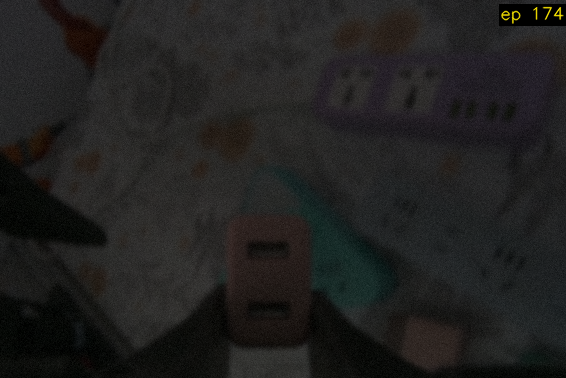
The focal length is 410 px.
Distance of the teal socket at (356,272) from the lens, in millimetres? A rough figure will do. 272 millimeters
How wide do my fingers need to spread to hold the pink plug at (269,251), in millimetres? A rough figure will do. 25 millimeters
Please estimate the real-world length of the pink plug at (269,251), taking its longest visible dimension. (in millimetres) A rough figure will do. 39 millimeters
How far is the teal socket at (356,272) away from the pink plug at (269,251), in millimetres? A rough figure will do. 161 millimeters
